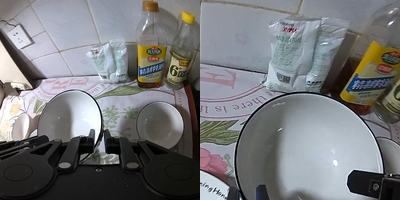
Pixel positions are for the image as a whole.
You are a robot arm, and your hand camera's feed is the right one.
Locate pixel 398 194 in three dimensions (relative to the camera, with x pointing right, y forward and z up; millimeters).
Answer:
(55, 118, -47)

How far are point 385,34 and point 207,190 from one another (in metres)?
0.324

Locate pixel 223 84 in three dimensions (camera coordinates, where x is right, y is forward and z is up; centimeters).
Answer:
(-13.1, 40.8, 2.8)

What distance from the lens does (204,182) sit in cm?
26.1

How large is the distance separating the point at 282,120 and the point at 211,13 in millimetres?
248

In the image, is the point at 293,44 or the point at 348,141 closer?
the point at 348,141

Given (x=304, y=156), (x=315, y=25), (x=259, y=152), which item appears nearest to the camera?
(x=259, y=152)

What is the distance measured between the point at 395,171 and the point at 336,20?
0.254 metres

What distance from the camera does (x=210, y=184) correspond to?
0.261 metres

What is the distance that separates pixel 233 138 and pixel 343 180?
204 mm

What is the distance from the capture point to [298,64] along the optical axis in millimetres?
387

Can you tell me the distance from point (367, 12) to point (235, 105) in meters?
0.263

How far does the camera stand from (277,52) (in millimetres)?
372

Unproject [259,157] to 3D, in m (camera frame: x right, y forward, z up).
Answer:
(-0.032, 0.192, -0.046)

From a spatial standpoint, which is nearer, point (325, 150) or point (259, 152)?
point (259, 152)

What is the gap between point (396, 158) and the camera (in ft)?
1.231

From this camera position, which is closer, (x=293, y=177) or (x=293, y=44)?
(x=293, y=177)

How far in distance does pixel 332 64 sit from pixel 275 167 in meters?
0.269

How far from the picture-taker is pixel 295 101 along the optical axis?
20.8 cm

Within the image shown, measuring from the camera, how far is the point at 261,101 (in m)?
0.410

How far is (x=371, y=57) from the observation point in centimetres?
35.9

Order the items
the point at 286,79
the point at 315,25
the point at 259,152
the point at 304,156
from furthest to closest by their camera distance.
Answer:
the point at 286,79 → the point at 315,25 → the point at 304,156 → the point at 259,152

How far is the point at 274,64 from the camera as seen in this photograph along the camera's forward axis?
0.390 metres
